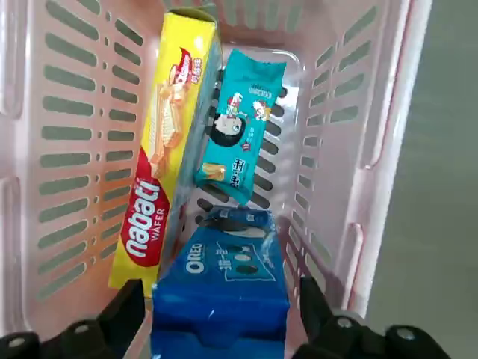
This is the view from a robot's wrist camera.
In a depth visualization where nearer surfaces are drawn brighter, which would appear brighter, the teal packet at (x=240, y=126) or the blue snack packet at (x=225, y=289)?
the blue snack packet
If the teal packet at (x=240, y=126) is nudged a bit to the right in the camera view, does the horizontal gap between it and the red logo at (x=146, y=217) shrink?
no
